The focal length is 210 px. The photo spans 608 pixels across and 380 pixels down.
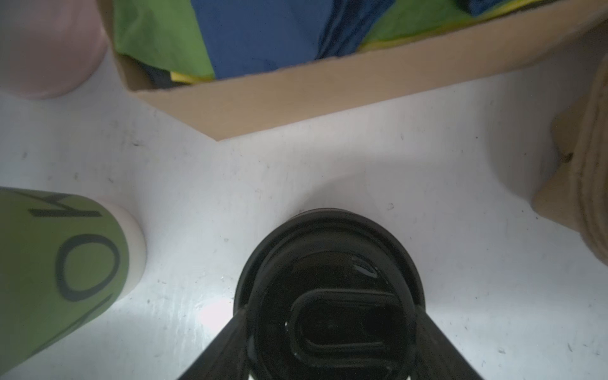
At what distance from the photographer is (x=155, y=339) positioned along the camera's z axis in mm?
131

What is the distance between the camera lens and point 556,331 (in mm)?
130

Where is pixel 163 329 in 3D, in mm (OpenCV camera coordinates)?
(-92, 77, 131)

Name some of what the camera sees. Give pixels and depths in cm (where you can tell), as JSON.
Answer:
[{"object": "brown cardboard napkin box", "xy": [296, 98], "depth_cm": 10.1}, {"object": "black round plastic lid", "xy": [328, 263]}]

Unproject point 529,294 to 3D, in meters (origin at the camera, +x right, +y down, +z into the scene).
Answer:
(0.133, 0.057, 0.130)

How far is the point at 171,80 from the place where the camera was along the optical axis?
0.277 feet

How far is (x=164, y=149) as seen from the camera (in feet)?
0.435

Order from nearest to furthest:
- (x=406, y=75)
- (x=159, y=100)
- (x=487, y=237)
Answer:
1. (x=159, y=100)
2. (x=406, y=75)
3. (x=487, y=237)

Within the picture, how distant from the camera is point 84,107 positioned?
0.132 m

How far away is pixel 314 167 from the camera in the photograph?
132 millimetres

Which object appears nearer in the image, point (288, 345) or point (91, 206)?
point (288, 345)

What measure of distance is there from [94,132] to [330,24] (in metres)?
0.155

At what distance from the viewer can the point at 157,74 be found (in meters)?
0.084

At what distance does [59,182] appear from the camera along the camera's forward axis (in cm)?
13.2

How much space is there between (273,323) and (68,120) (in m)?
0.171

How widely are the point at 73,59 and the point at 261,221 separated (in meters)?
0.138

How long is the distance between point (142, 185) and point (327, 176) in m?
0.115

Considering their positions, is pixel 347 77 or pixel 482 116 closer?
pixel 347 77
